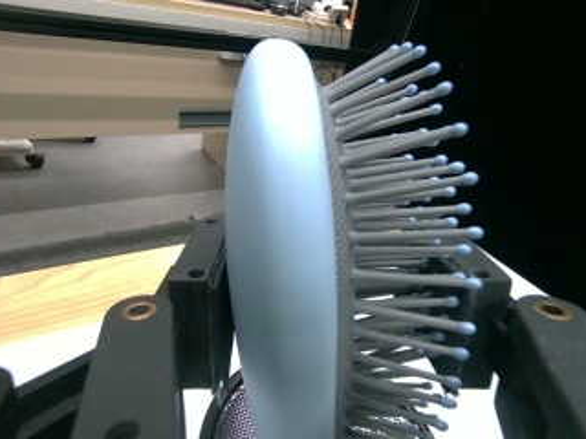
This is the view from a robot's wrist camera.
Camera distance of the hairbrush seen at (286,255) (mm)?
Around 68mm

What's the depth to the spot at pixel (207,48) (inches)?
Around 36.6in

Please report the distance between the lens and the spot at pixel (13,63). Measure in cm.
Around 100.1cm

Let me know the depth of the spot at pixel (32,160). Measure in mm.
Around 1553mm

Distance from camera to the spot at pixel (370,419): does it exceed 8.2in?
No

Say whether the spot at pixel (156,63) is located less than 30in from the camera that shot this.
No

